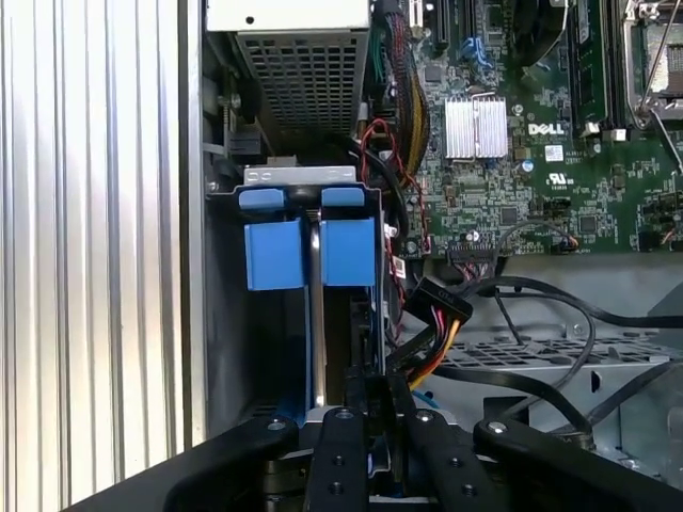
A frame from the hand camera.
Which has the larger distance to the camera, the disk located at [351, 251] or point [384, 433]? The disk located at [351, 251].
If you stretched a string from the disk located at [351, 251] straight to point [384, 433], how long would it be? 7.0 centimetres.
Guess how far point [640, 68] is from the lens. 31.4 centimetres.
What's the distance from my viewpoint to point [399, 255]? 30.5 centimetres.
In this picture, how far from the camera is point [147, 188]? 32.2 centimetres.
Camera-to-point [521, 324] range? 31.7 centimetres.
At what distance from the camera does point [526, 321] appear? 31.7 centimetres.
